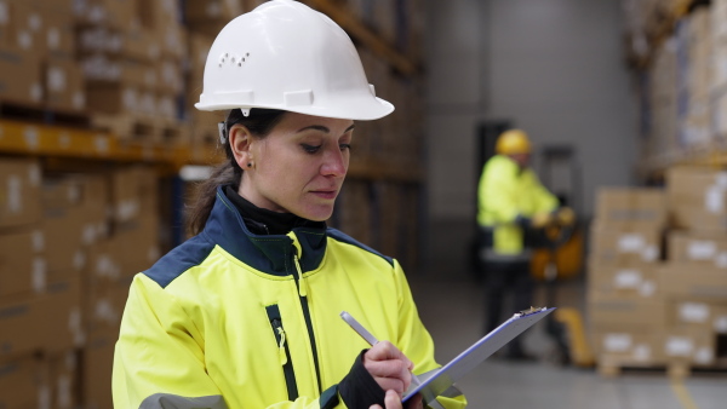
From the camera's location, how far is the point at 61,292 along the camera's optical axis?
155 inches

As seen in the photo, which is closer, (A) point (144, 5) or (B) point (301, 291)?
(B) point (301, 291)

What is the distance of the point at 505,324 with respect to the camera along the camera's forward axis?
1.30 m

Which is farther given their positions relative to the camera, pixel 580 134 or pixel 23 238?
pixel 580 134

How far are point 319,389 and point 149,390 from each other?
317 mm

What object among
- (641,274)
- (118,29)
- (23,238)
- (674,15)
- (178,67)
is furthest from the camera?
(674,15)

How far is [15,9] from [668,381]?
511cm

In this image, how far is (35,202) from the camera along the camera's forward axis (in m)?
3.75

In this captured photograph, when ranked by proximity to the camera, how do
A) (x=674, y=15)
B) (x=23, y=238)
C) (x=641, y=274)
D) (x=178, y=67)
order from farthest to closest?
(x=674, y=15) > (x=641, y=274) > (x=178, y=67) > (x=23, y=238)

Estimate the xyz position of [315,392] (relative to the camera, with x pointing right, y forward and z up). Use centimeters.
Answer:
(-9, 148, -35)

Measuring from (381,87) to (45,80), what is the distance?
6772 millimetres

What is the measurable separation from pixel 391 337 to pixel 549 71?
13306mm

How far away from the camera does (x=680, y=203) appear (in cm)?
603

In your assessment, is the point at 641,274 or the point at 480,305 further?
the point at 480,305

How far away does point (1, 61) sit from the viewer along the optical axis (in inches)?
138

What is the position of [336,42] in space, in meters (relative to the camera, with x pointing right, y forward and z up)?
(-0.05, 1.54, 0.32)

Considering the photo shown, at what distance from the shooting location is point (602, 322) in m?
6.18

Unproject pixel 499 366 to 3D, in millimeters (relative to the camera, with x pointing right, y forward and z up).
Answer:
(1153, 6660, -1368)

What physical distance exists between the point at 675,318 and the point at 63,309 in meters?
4.39

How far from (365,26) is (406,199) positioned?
471 cm

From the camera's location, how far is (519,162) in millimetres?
7082

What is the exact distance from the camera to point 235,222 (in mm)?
1531

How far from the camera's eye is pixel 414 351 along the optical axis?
5.41 ft
